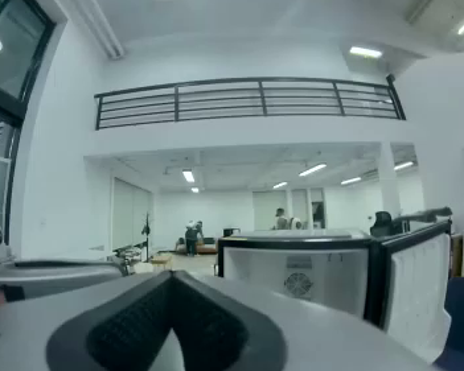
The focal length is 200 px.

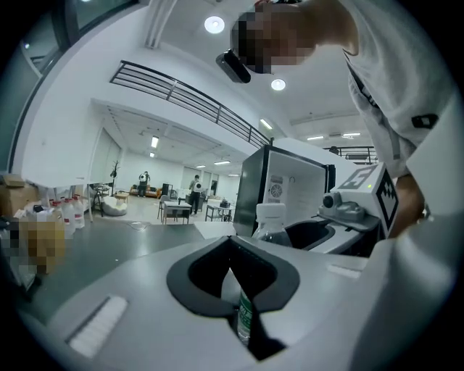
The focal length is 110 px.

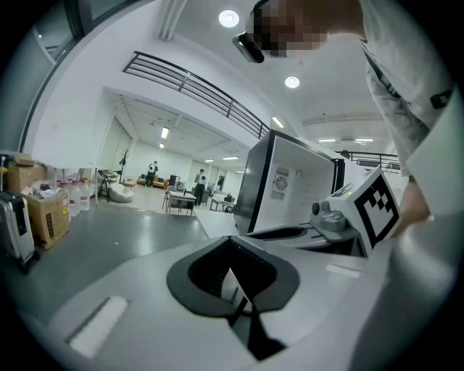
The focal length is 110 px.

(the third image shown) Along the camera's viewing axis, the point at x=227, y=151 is 4.98 m out.
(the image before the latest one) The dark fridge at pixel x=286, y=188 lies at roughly 0.68 m from the camera.
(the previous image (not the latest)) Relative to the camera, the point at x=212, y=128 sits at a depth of 2.87 m.
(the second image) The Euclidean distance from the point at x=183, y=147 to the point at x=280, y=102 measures 5.48 m.
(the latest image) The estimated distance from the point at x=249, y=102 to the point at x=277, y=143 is 4.36 m.
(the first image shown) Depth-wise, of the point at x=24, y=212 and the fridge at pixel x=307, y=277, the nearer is the fridge at pixel x=307, y=277.
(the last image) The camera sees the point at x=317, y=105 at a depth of 3.97 m.
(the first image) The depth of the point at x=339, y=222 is 7.63 m.
